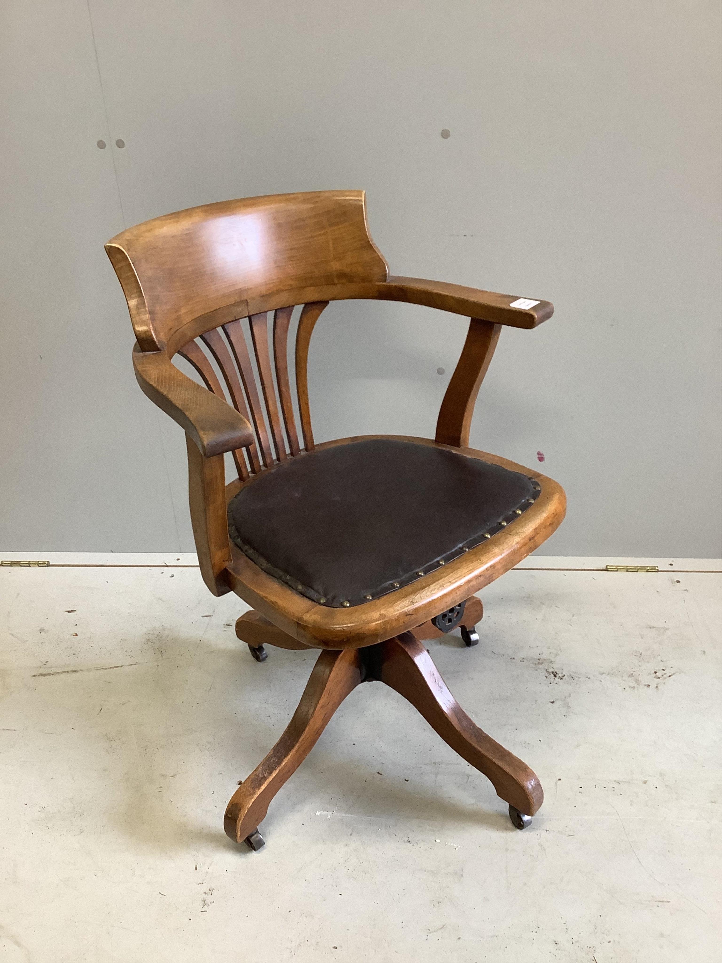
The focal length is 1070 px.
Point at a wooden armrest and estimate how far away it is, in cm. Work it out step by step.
Pixel: (465, 301)
Edges: (378, 286), (550, 317)
Size in pixels = √((550 − 378)² + (317 − 286)²) = 175 px
Physical size ≈ 23.4 cm
Depth = focal length × physical size ÷ size in pixels = 1070 × 23.4 ÷ 175 = 143.1 cm
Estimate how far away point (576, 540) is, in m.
1.937
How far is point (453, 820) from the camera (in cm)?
142.9
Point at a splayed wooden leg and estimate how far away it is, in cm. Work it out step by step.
Pixel: (293, 741)
Edges: (231, 838), (354, 649)
Size in pixels = √((354 − 231)² + (838 − 649)²) = 225 px
Physical size ≈ 29.8 cm
Depth = focal length × physical size ÷ size in pixels = 1070 × 29.8 ÷ 225 = 141.7 cm
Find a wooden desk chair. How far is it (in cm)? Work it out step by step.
Pixel: (327, 499)
Edges: (226, 205), (520, 826)
Size in pixels = √((520 − 226)² + (826 − 205)²) = 687 px
Physical size ≈ 89.8 cm
Depth = focal length × physical size ÷ size in pixels = 1070 × 89.8 ÷ 687 = 139.9 cm
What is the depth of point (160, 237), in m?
1.366
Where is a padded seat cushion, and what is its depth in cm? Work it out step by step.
Pixel: (373, 516)
Edges: (231, 536), (537, 490)
Size in pixels = √((537 − 231)² + (536 − 490)²) = 309 px
Physical size ≈ 38.9 cm
Depth = focal length × physical size ÷ size in pixels = 1070 × 38.9 ÷ 309 = 134.7 cm
